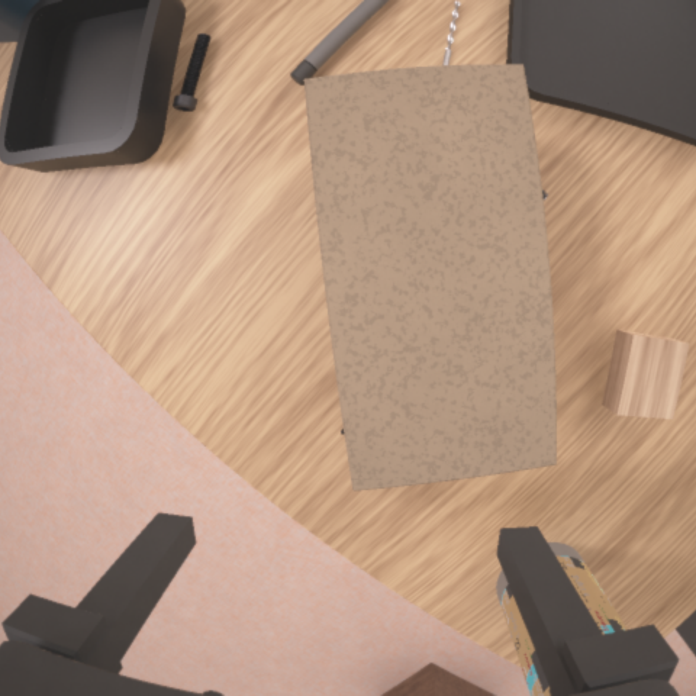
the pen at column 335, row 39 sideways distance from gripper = 1.0 centimeters to the left
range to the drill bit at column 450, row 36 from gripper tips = 23.0 centimeters
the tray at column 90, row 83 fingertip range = 26.7 centimeters
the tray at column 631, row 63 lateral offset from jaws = 14.9 centimeters to the right
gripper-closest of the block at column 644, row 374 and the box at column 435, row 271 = the box
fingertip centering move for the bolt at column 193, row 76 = 8.3 centimeters to the left and 18.7 centimeters up
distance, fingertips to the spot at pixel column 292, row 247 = 14.0 centimeters
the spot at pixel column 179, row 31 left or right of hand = left
